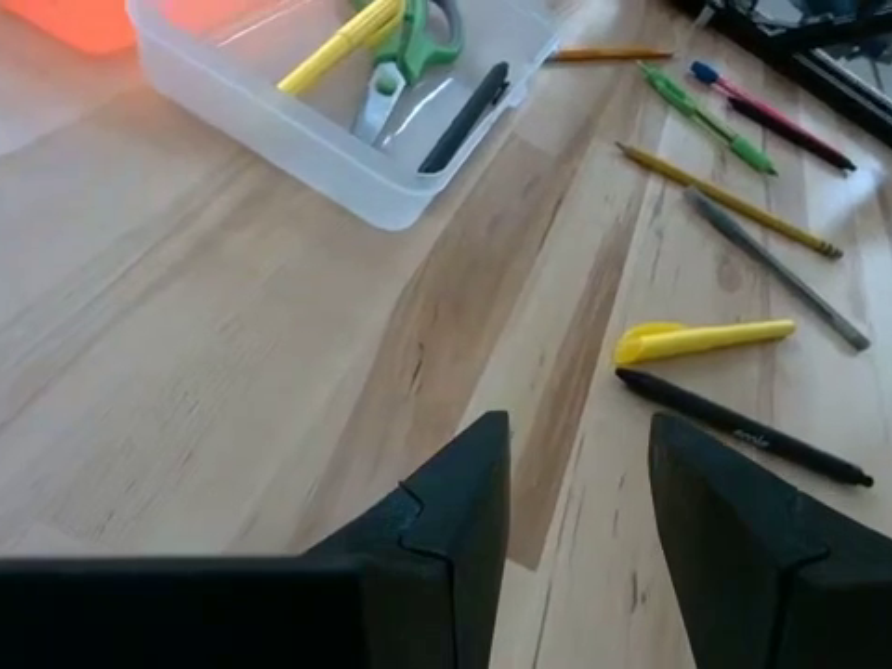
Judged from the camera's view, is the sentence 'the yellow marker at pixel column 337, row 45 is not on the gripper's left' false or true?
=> False.
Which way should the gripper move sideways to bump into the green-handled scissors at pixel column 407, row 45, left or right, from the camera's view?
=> Left.
